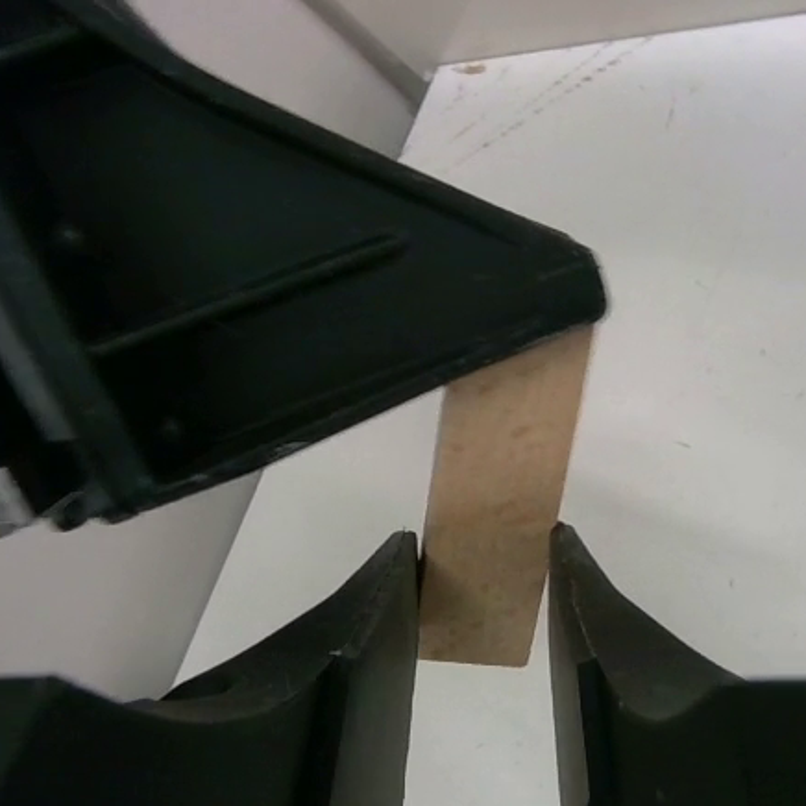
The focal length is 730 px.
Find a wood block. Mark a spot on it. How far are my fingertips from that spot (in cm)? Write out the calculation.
Where the fingertips would meet: at (486, 543), depth ≈ 14.9 cm
Wood block: at (511, 415), depth ≈ 13.2 cm
Forward = object depth − fingertip depth = 13.2 − 14.9 = -1.7 cm
Right of the fingertips ≈ 0.5 cm
Down from the fingertips ≈ -2.5 cm
Distance = √(forward² + right² + down²) = √((-1.7)² + 0.5² + (-2.5)²) = 3.1 cm
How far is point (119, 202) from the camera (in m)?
0.10
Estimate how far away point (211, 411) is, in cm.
11.3
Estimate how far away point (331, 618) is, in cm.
9.7
